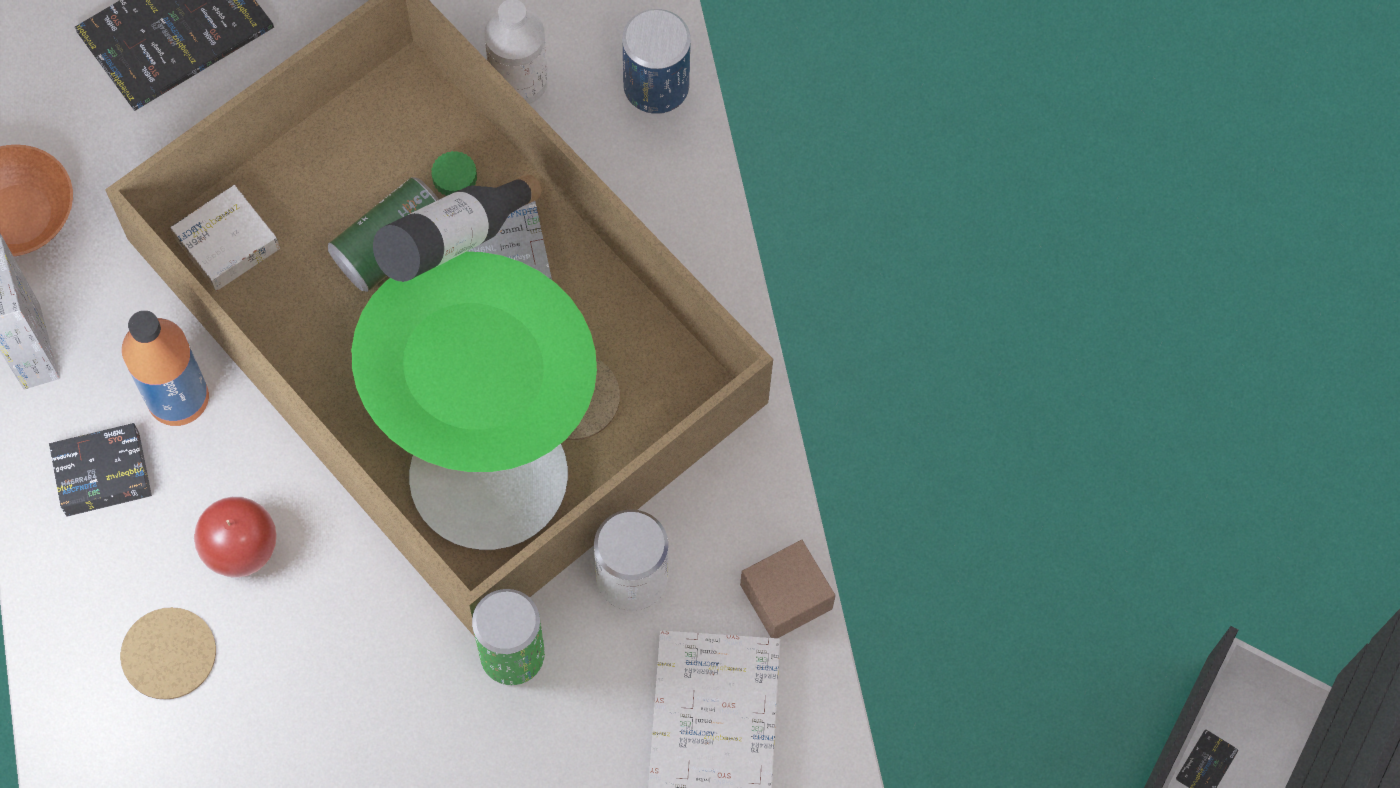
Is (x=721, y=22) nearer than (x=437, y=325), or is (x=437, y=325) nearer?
(x=437, y=325)

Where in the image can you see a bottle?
[164, 369]

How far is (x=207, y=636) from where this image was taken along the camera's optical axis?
8.251ft

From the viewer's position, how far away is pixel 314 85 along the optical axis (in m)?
2.70

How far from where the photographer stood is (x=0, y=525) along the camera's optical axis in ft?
8.40

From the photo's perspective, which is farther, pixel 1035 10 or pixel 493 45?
pixel 1035 10

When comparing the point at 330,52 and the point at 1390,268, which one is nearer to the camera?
the point at 330,52

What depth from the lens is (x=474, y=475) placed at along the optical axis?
258.3cm

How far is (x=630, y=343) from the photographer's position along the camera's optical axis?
264.7cm

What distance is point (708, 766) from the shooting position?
246.1 cm

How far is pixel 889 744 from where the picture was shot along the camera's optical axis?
344.5 centimetres

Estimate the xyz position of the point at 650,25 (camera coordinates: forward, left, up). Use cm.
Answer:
(267.3, 5.4, 39.9)

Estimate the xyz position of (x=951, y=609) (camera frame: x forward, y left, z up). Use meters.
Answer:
(3.521, -0.359, -0.308)

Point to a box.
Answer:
(225,237)

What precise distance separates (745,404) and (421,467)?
344 millimetres

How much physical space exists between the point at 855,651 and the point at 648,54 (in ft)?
3.75

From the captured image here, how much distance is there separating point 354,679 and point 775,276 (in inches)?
54.22

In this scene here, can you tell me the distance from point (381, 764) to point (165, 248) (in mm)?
577

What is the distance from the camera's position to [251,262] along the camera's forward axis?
8.737 feet
